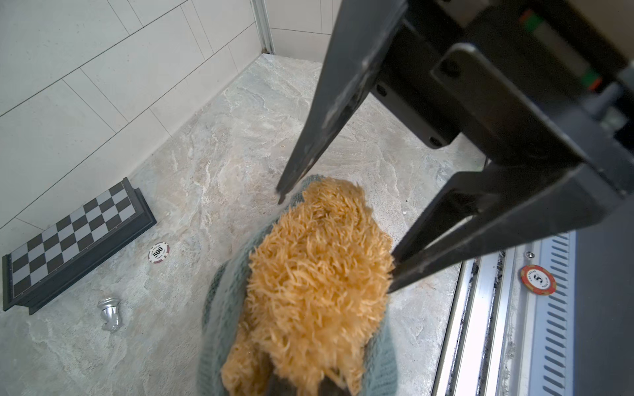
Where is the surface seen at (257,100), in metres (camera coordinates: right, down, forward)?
(-0.140, -0.299, 0.639)

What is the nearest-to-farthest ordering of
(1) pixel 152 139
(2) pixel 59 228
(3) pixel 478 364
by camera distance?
(3) pixel 478 364 < (2) pixel 59 228 < (1) pixel 152 139

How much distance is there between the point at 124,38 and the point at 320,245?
0.667 m

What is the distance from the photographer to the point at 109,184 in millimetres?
542

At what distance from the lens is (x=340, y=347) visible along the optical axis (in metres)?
0.067

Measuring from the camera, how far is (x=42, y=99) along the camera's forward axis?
40.9cm

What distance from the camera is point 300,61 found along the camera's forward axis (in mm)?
714

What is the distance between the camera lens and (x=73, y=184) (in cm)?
48.4

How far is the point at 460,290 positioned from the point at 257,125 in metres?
0.543

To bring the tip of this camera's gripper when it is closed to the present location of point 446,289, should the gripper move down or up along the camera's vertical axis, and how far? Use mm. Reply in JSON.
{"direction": "down", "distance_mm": 60}

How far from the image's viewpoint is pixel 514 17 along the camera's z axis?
64 mm

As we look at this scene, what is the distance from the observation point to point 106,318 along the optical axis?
1.183 ft

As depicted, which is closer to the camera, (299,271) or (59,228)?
(299,271)

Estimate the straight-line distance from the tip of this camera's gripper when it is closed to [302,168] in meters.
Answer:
0.068

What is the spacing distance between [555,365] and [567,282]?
113mm

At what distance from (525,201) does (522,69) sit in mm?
38

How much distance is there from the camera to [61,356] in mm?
355

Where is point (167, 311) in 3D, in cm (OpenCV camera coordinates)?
(-23.0, 15.6, 36.9)

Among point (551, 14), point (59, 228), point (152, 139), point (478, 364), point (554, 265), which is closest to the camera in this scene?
point (551, 14)

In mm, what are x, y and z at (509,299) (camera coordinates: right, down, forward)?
(287, 116, 311)

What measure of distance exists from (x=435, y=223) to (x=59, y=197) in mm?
693

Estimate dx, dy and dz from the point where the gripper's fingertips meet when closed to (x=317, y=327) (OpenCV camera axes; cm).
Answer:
(0.4, -1.8, -2.7)

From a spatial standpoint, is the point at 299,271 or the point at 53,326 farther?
the point at 53,326

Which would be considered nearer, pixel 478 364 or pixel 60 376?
pixel 478 364

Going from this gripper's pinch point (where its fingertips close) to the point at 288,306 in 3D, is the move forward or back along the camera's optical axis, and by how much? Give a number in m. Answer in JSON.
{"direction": "back", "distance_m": 0.026}

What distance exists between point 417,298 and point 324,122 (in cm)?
33.3

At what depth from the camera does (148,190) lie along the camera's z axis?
0.515m
